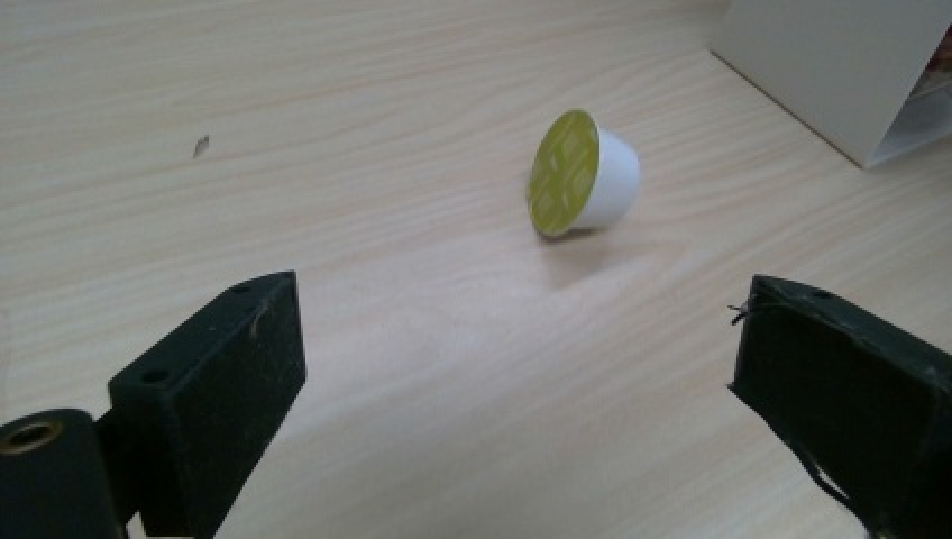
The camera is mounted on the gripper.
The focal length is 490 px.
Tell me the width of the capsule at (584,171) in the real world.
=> 4.6 centimetres
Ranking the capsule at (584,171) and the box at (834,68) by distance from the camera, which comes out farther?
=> the box
